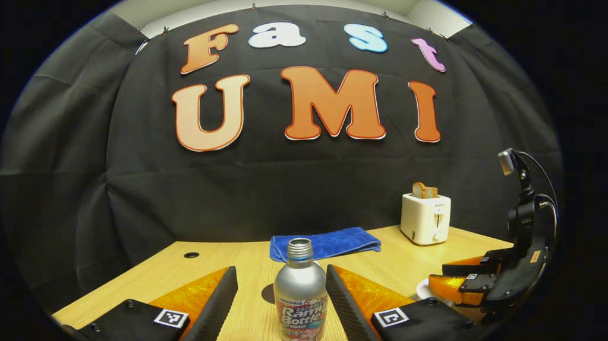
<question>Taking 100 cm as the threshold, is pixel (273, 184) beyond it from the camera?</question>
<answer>No.</answer>
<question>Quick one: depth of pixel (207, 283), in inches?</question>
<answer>3.9 in.</answer>
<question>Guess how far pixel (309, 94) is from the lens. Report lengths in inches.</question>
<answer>26.2 in.</answer>
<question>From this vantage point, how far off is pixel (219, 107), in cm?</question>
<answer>65.1 cm.</answer>
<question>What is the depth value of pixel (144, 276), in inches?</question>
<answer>12.6 in.</answer>
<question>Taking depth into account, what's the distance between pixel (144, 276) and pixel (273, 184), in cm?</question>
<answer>58.3 cm.</answer>
